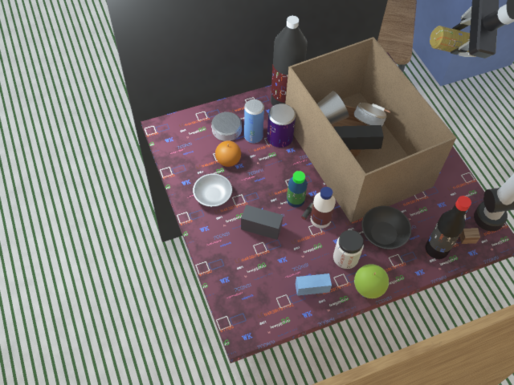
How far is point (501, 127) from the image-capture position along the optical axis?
9.650 feet

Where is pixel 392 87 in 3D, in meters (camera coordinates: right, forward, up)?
(0.367, 1.683, 0.284)

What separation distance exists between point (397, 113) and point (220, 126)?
49.3 cm

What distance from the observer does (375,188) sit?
1519 mm

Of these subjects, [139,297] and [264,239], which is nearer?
[264,239]

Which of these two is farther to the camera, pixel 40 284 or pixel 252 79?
pixel 40 284

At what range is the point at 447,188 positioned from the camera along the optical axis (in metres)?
1.689

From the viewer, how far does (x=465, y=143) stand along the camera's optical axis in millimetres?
2885

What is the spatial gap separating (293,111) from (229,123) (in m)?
0.191

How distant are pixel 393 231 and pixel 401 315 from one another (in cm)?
92.3

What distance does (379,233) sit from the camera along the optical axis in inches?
63.11

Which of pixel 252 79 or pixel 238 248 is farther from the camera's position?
pixel 252 79

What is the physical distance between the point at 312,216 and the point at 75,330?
1.225 meters

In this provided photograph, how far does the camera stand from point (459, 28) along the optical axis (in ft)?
5.549

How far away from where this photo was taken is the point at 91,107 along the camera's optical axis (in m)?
2.949

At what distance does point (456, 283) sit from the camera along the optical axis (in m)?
2.501

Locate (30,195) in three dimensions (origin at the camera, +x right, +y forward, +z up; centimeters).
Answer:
(-98.0, 268.0, -1.2)

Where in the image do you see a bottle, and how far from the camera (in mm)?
(448, 229), 1454 mm
